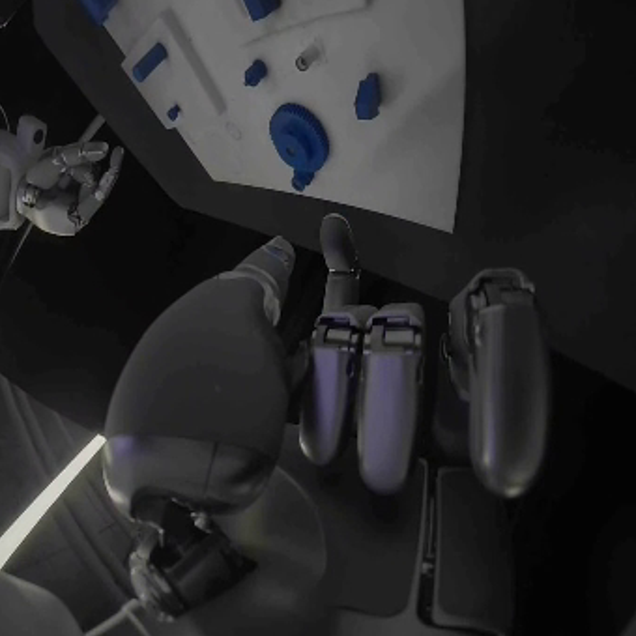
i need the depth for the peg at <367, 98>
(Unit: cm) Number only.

13.3

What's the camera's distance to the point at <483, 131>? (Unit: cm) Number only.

13.5

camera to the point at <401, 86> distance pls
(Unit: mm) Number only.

136

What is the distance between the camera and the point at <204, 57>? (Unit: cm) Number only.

17.7

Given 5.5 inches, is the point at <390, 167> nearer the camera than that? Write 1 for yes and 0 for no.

0

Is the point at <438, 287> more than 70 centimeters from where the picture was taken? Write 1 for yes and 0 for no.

0

